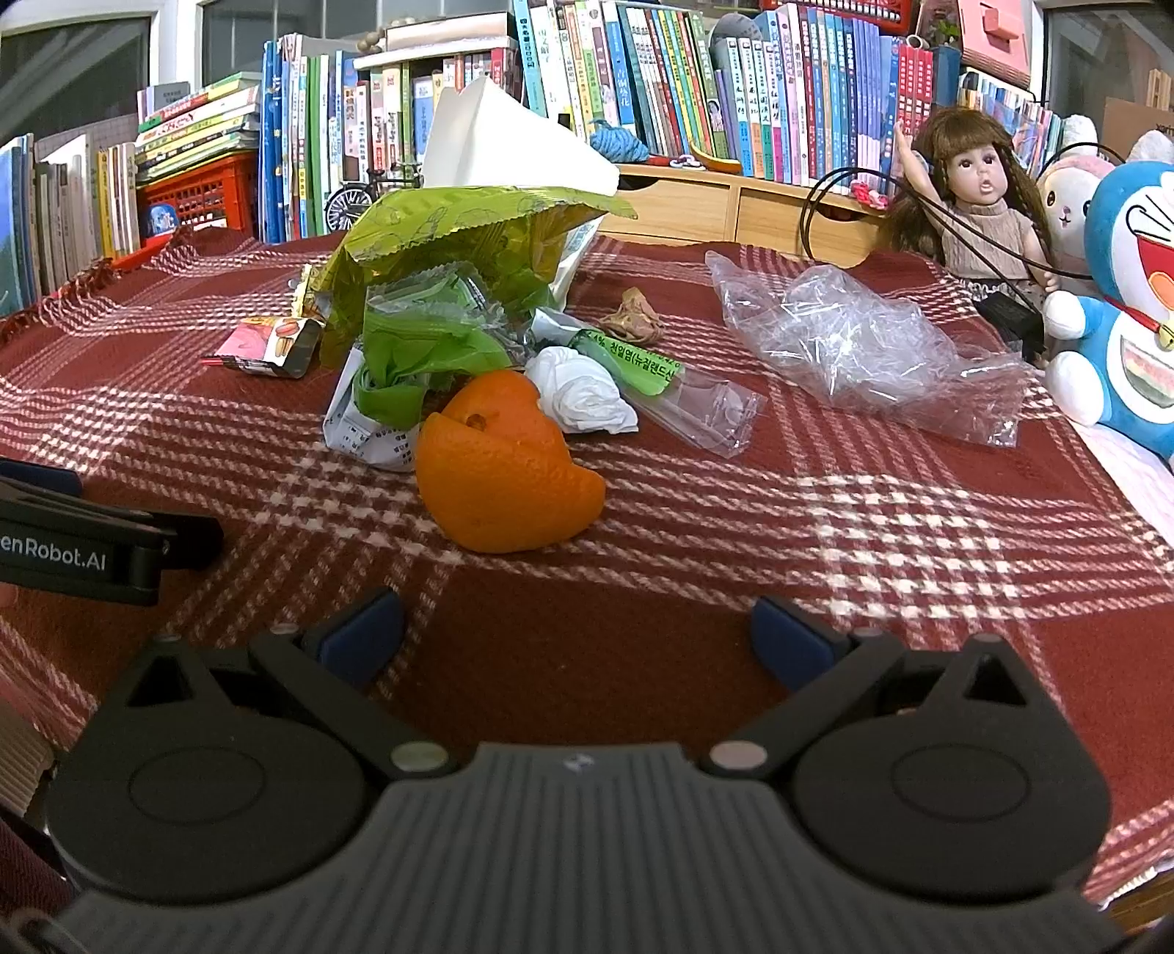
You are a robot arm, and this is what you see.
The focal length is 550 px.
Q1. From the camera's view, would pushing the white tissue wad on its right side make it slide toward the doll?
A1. no

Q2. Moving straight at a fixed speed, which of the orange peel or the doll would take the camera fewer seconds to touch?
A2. the orange peel

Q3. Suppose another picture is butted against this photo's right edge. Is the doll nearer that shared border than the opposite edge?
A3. yes

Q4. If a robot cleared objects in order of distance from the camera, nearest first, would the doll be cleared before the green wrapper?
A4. no

